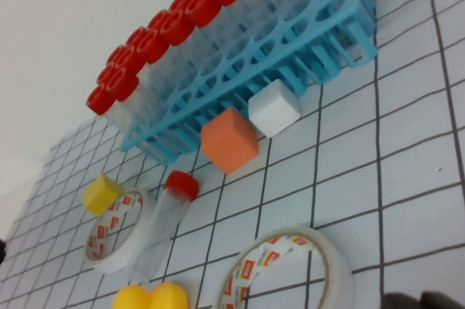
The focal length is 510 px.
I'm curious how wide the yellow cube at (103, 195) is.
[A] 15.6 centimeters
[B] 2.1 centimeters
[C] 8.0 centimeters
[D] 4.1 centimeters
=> D
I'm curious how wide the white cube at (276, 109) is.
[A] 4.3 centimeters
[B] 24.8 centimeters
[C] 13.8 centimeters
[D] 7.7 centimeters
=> A
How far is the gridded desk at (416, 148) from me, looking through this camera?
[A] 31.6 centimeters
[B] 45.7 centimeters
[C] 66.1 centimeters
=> A
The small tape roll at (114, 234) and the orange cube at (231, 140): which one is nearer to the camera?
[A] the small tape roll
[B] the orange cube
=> B
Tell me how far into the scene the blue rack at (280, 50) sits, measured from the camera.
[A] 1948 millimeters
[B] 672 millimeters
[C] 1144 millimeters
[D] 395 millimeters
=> D
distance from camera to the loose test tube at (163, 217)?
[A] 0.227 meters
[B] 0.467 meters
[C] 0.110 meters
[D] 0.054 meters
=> B
